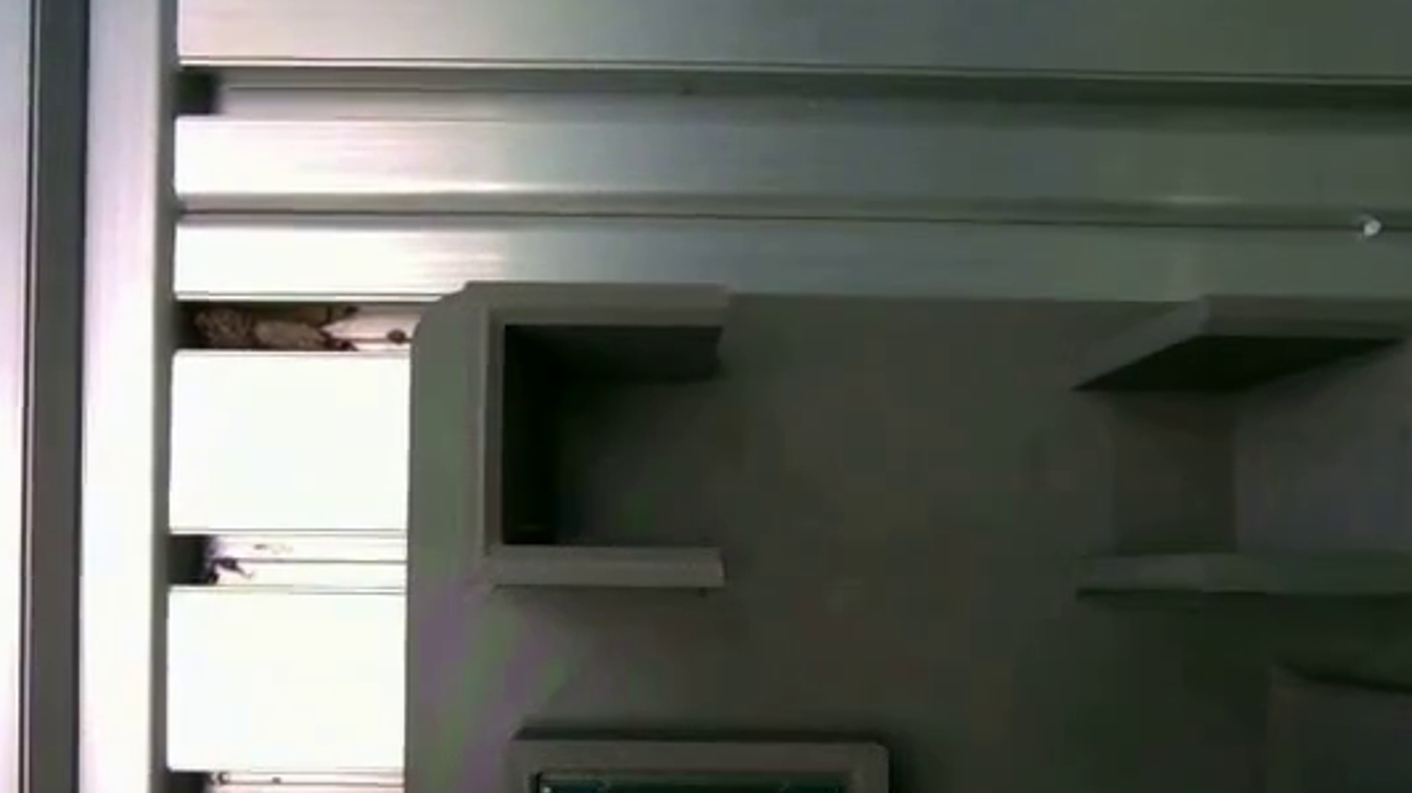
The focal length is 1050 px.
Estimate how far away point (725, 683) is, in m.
0.17
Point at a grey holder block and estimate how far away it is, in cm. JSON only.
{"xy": [1281, 429], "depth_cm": 15.8}
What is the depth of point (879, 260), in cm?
17.7
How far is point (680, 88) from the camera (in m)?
0.18
